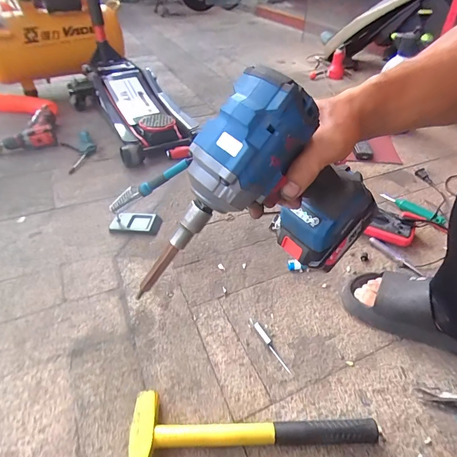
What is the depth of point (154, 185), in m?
0.673
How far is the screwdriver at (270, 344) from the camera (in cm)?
52.5
